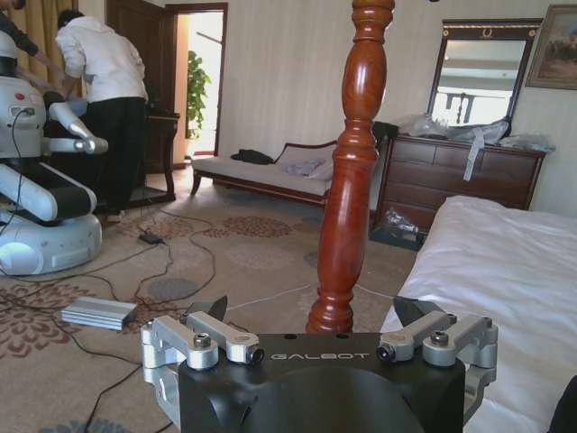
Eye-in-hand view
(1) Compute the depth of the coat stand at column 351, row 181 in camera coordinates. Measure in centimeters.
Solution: Depth: 68 cm.
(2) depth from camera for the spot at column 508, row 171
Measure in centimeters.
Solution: I'd say 273 cm.
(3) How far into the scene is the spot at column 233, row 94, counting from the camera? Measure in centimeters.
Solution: The camera is 416 cm from the spot at column 233, row 94.
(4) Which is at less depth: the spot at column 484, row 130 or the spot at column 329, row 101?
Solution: It's the spot at column 484, row 130.
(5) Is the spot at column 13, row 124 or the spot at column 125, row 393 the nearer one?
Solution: The spot at column 125, row 393 is in front.
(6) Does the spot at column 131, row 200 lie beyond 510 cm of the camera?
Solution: no
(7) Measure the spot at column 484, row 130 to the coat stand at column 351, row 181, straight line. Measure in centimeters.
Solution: Somewhere around 259 cm.
